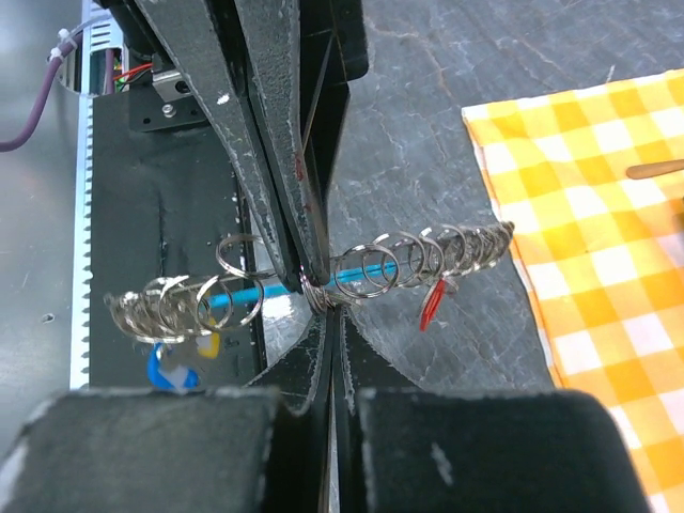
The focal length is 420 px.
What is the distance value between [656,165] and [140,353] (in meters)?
0.411

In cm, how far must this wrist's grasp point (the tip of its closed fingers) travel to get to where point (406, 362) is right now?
14.9

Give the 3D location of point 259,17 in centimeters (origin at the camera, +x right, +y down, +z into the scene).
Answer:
(-1.9, -5.6, 9.6)

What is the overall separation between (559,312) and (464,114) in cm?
17.2

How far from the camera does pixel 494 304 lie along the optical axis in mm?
293

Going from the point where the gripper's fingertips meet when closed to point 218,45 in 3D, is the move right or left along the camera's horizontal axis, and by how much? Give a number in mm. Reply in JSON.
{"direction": "left", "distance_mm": 27}

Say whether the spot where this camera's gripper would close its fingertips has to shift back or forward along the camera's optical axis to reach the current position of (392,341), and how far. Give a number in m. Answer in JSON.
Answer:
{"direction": "forward", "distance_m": 0.138}

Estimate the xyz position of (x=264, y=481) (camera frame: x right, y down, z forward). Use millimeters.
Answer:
(-6, 17, 32)

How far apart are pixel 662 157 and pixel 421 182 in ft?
0.626

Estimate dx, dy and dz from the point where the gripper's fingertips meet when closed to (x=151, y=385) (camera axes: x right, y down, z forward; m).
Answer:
(-0.124, 0.065, 0.129)

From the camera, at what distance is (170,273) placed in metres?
0.307

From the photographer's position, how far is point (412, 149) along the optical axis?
1.114 feet

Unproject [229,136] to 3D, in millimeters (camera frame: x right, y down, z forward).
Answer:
(-28, -30, 104)

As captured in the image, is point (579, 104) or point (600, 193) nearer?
point (600, 193)

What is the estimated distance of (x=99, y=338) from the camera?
0.290 meters

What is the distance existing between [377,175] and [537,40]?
0.669 feet

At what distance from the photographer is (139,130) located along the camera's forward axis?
13.60 inches

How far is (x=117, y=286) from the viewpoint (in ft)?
0.992

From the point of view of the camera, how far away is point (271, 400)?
3.5 centimetres

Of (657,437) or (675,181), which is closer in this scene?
(657,437)

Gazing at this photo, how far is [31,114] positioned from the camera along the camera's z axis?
13.44 inches

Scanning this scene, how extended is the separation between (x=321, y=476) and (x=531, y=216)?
29.5 cm

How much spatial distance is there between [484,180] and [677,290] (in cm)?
15.2

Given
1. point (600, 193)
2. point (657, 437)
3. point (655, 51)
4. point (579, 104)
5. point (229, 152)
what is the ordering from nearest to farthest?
point (229, 152) < point (657, 437) < point (600, 193) < point (579, 104) < point (655, 51)

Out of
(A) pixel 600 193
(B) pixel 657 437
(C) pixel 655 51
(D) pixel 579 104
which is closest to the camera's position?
(B) pixel 657 437

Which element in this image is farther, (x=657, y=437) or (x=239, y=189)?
(x=239, y=189)

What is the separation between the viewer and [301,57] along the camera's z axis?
0.129 meters
